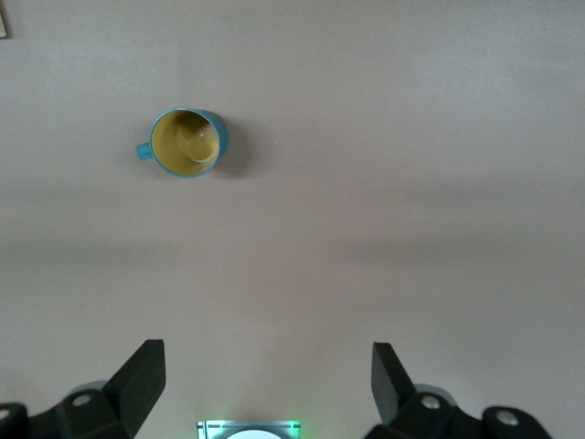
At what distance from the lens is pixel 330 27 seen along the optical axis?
460 mm

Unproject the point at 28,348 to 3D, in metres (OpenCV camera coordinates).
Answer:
(-0.460, 0.221, 0.605)

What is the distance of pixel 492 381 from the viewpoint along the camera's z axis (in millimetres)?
643

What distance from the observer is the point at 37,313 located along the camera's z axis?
0.584m

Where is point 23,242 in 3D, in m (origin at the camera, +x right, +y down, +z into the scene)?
(-0.423, 0.034, 0.545)

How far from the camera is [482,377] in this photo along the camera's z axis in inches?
25.17

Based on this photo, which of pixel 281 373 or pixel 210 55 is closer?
pixel 210 55

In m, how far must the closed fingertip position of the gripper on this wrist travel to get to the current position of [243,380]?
0.529

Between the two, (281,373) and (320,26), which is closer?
(320,26)

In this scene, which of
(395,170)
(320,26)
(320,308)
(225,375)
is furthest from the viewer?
(225,375)

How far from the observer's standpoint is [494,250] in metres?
0.561

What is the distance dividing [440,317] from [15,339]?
724mm

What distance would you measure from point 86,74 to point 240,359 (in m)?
0.501

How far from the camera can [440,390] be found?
2.124 ft

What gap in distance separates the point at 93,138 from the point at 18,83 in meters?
0.114

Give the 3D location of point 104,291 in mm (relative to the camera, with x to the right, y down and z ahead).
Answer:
(-310, 115, 574)

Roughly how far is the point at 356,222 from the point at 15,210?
51.7 cm

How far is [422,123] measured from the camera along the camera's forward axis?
499 millimetres

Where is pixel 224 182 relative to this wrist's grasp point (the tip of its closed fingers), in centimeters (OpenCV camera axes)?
(-9.3, -11.6, 35.8)

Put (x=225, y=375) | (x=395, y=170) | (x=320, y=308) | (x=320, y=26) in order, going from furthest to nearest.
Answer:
1. (x=225, y=375)
2. (x=320, y=308)
3. (x=395, y=170)
4. (x=320, y=26)

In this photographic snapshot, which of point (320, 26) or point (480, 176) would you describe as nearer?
point (320, 26)

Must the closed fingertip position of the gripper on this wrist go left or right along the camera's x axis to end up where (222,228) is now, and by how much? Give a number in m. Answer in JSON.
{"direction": "left", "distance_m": 0.100}

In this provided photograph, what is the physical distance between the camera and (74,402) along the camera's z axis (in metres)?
0.102

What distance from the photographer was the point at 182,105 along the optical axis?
0.488 meters

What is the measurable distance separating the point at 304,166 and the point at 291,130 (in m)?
0.056

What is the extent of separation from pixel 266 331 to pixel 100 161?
1.222 ft

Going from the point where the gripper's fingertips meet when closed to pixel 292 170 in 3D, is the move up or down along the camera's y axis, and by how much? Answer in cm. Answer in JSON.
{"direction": "up", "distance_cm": 13.3}
